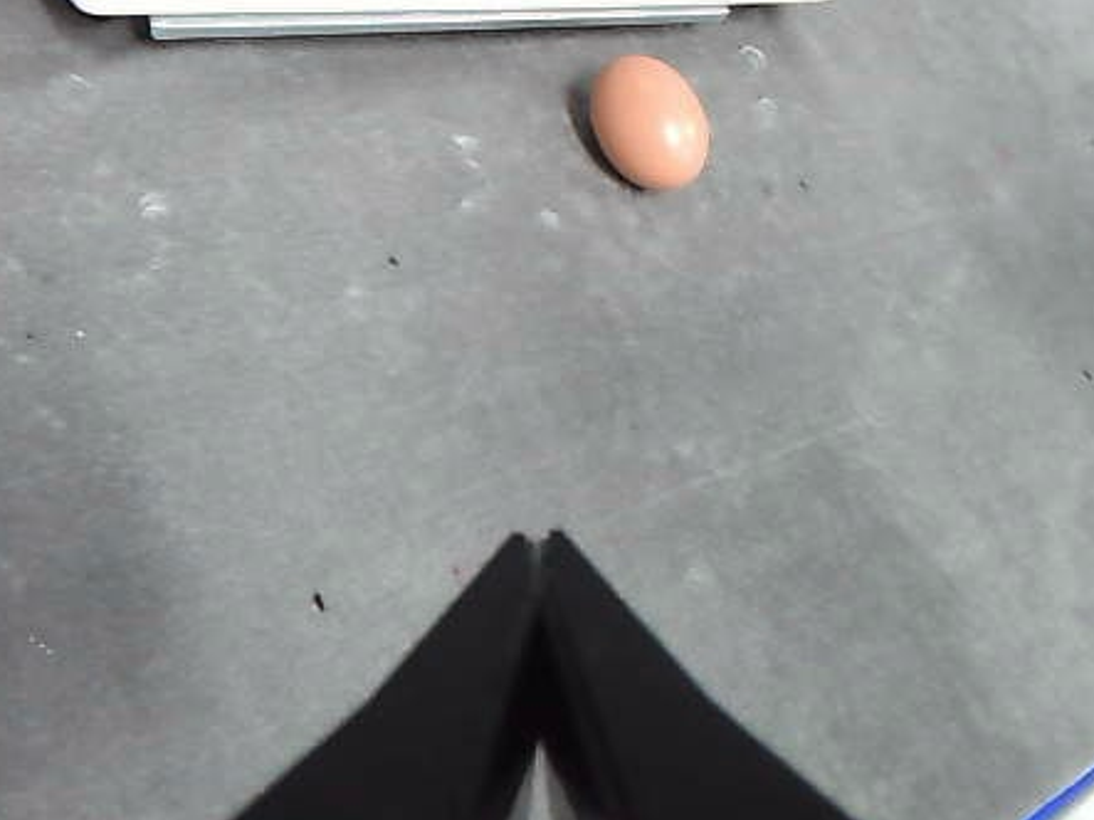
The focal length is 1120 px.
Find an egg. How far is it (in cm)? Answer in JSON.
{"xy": [650, 119], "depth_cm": 44.6}
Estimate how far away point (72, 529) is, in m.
0.297
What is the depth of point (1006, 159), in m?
0.610
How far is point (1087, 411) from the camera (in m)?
0.523
